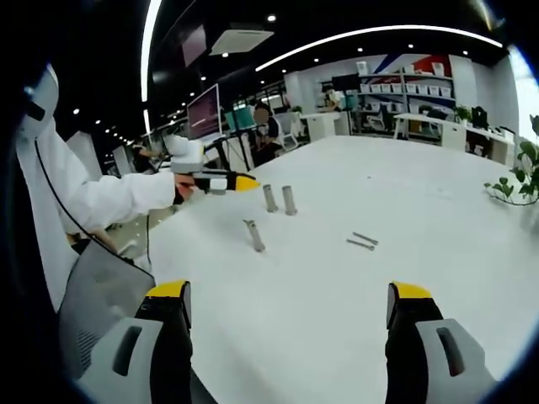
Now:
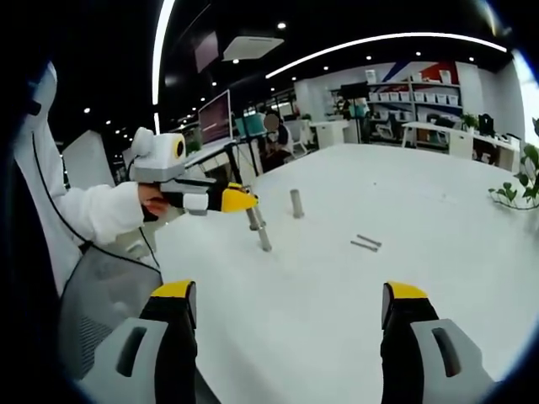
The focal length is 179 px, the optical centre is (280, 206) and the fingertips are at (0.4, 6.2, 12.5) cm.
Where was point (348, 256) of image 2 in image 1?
[343, 255]
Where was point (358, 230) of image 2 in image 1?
[353, 227]
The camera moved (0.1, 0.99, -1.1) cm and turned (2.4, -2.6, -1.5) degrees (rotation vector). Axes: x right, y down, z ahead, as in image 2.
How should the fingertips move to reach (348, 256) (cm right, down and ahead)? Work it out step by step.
Match in image 1: (343, 255)
Lens distortion: too large to triangulate
Depth: about 27.0 cm
Right of the camera: about 11.0 cm
Down from the camera: about 8.2 cm
From the fingertips = (right, down, depth) - fingertips = (11.0, 8.2, 27.0) - (0.4, 6.2, 12.5) = (10.6, 2.0, 14.5) cm
Between the fingers? no
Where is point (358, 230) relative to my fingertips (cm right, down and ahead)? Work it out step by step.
Match in image 1: (353, 227)
Lens distortion: small
Without the rotation = (353, 227) rotated by (-2.4, 2.6, 1.5) degrees = (362, 237)
Disparity in y = 237 - 230 = 7 px, too small to triangulate
Depth: about 32.2 cm
Right of the camera: about 15.0 cm
Down from the camera: about 4.6 cm
From the fingertips = (right, down, depth) - fingertips = (15.0, 4.6, 32.2) - (0.4, 6.2, 12.5) = (14.6, -1.6, 19.7) cm
Between the fingers? no
